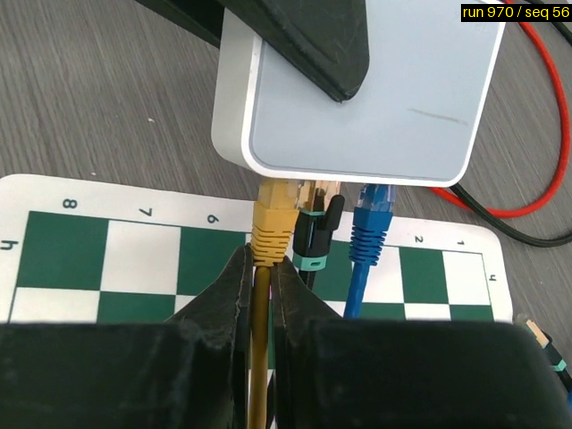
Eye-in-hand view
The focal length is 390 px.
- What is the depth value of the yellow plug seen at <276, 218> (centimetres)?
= 12.9
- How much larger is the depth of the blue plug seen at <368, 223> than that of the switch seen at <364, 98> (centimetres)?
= 3.6
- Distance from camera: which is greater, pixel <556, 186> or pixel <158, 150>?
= pixel <556, 186>
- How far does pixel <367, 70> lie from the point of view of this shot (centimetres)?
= 11.1
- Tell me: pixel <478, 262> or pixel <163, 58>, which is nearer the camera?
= pixel <163, 58>
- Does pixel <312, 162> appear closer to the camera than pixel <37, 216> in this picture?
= yes
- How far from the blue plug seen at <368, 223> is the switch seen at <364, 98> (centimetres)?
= 5.4
